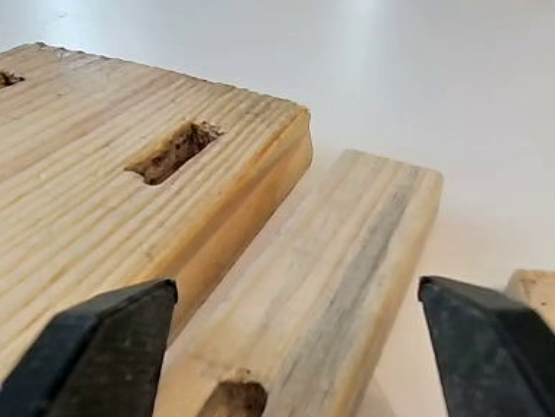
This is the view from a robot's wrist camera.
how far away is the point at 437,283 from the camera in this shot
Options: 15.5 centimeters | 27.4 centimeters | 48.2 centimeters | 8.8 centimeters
8.8 centimeters
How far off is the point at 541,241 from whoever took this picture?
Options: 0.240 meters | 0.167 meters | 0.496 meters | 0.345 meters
0.167 meters
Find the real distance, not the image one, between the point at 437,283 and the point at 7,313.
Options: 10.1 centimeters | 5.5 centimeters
10.1 centimeters
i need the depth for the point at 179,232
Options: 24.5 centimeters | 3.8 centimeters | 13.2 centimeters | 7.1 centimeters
13.2 centimeters
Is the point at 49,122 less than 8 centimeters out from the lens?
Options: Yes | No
No
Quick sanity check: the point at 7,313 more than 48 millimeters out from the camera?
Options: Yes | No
Yes
